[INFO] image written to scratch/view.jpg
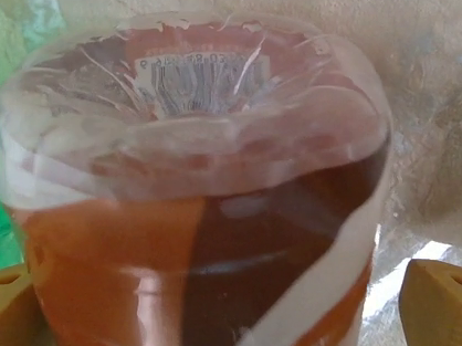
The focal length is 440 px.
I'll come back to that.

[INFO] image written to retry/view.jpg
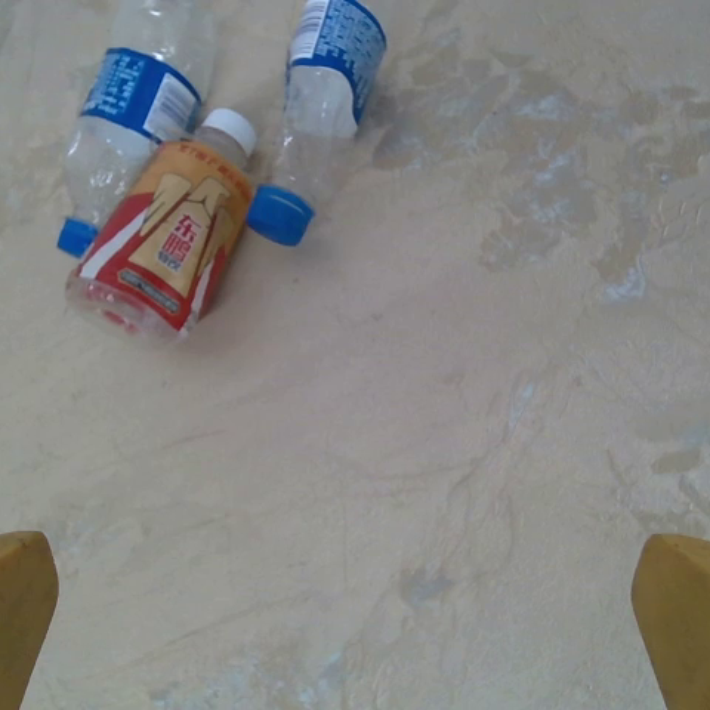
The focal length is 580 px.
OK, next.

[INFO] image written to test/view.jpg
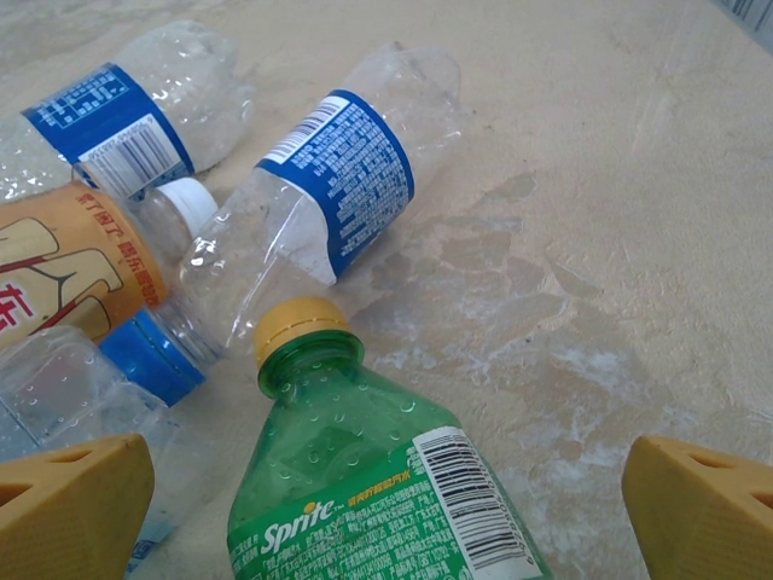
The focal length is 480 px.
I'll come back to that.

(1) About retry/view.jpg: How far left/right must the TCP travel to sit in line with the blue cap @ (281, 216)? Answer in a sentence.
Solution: Taken left-right from the claw, the blue cap @ (281, 216) is located 1.2 inches left.
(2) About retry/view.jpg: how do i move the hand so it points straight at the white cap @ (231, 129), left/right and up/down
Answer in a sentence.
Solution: For the TCP to aim directly at the white cap @ (231, 129), the required in-plane correction is 2.5 inches left and 1.5 inches up.
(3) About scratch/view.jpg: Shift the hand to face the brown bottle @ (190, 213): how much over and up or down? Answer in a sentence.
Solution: The planar move that aligns the end effector with the brown bottle @ (190, 213) is 0.2 inches left and 1.4 inches up.
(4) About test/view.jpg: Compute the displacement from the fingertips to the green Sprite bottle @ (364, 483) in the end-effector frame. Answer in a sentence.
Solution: Along the gripper's own axes, the green Sprite bottle @ (364, 483) is offset from the fingertips by 0.2 inches left, 0.2 inches down and 0.1 inches back.
